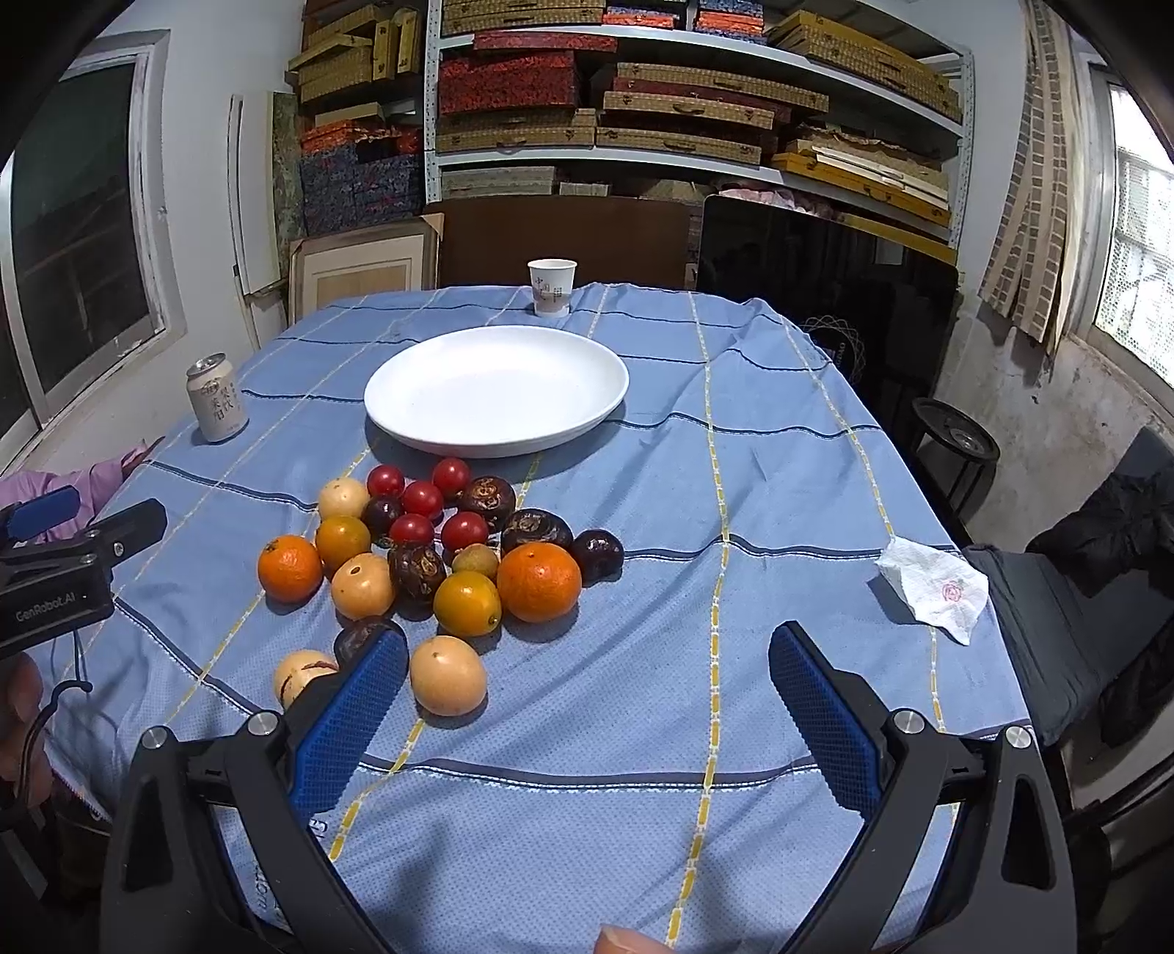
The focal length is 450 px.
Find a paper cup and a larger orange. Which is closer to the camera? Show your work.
Paper cup: pixel (552, 276), depth ≈ 60.7 cm
Larger orange: pixel (540, 581), depth ≈ 23.7 cm
Comparison: 23.7 < 60.7
Answer: larger orange
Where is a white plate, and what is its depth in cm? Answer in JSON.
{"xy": [511, 389], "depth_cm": 45.7}
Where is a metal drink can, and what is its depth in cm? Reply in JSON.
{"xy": [218, 405], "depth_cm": 36.7}
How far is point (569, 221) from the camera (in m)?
1.274
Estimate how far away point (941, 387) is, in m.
1.366
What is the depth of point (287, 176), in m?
1.119
